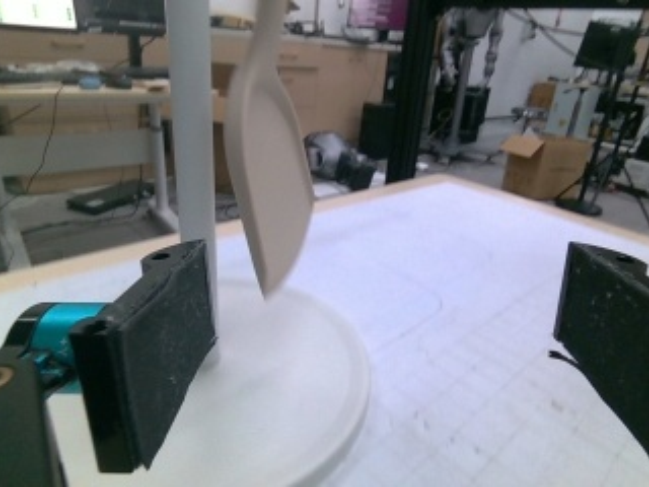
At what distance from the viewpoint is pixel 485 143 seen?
12.719 feet

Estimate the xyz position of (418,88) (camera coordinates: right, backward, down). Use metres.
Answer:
(0.320, -1.478, -0.526)

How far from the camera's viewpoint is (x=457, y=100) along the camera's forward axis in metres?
3.508

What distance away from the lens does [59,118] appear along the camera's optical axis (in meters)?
2.161

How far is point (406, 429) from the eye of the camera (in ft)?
0.836

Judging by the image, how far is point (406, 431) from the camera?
254 mm

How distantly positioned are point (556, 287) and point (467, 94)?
11.731ft

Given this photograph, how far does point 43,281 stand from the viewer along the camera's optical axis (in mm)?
377

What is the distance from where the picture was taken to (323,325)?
323mm

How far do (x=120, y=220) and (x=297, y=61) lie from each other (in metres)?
1.645

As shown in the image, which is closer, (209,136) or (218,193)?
(209,136)

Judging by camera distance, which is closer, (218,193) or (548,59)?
(218,193)

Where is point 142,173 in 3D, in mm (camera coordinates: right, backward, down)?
(-967, -2381, -373)

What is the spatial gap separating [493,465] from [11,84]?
1655 mm

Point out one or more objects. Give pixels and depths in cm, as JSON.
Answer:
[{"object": "white stand", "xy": [297, 396], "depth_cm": 26.0}]

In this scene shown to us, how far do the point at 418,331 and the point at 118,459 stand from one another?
294 millimetres

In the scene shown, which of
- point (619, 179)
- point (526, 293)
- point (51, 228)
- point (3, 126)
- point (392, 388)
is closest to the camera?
point (392, 388)

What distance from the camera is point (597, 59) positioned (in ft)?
10.186
